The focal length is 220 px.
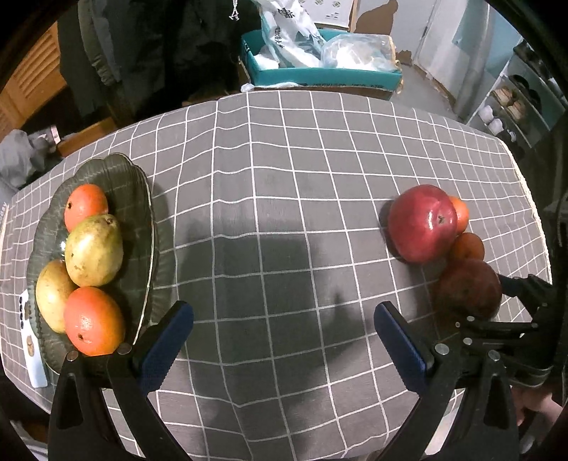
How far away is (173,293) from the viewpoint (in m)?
0.163

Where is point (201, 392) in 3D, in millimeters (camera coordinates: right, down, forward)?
(-65, 124, 134)

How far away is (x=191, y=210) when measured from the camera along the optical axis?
0.597ft

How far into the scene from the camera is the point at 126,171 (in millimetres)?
187

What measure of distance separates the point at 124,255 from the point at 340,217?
0.730 ft

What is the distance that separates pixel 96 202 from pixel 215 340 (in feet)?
0.608

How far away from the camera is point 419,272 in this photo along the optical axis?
19.1 cm

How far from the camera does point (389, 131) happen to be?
0.804 feet

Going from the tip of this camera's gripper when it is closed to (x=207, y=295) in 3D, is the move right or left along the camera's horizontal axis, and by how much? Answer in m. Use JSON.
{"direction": "left", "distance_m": 0.056}

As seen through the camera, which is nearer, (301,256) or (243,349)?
(243,349)

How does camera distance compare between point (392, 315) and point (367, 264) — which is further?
point (367, 264)

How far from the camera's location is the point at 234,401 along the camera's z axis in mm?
121

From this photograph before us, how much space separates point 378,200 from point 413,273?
0.086 metres

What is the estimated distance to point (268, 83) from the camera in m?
0.340

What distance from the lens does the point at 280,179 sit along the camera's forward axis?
19.9 centimetres

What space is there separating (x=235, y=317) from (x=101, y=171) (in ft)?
0.743

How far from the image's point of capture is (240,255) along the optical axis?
0.545ft

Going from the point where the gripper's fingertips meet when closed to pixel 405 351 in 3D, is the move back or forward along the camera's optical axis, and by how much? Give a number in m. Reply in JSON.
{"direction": "back", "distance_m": 0.062}

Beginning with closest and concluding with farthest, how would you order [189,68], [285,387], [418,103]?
[285,387], [189,68], [418,103]

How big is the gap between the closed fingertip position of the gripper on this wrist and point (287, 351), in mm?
51

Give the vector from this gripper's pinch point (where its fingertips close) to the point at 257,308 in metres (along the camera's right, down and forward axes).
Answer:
(-0.018, 0.016, 0.023)

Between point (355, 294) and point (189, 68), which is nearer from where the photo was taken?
point (355, 294)

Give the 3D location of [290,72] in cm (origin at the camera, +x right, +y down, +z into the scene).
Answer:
(1.6, -31.6, 32.3)

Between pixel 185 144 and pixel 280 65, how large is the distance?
347 mm

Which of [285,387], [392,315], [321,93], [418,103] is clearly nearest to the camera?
[392,315]

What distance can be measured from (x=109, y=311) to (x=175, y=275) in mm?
72

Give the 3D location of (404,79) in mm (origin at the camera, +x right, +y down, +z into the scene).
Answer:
(833, -1087, 1006)
